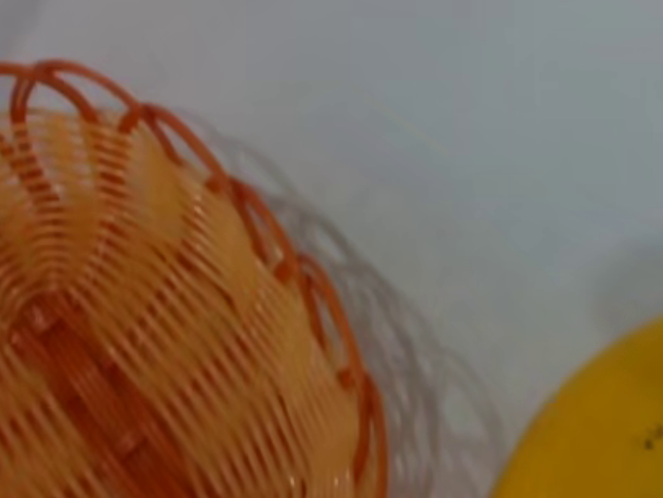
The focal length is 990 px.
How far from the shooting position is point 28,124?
0.258 metres

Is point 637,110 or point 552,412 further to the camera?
point 637,110

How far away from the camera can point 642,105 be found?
9.89 inches

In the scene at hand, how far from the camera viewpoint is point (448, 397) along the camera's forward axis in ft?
0.763

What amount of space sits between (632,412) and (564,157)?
7.8 cm

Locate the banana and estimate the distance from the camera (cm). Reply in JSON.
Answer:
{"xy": [611, 490], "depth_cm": 19.2}

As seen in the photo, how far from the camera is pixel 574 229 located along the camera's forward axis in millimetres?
242

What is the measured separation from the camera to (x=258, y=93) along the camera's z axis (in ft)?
0.922

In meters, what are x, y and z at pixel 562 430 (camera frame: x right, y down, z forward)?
(0.047, 0.037, 0.199)

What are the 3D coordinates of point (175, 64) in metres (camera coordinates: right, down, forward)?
(-0.045, -0.054, 0.292)

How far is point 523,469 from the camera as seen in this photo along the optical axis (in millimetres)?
197

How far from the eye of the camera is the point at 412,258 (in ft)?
0.818

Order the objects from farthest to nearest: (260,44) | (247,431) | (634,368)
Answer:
(260,44), (247,431), (634,368)

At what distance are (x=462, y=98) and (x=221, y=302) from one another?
85 mm

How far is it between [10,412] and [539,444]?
0.133 meters

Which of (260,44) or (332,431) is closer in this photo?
(332,431)

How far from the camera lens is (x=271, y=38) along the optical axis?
0.945ft

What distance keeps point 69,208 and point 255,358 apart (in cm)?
6.8

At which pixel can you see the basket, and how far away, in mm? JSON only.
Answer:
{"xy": [90, 389], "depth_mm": 250}
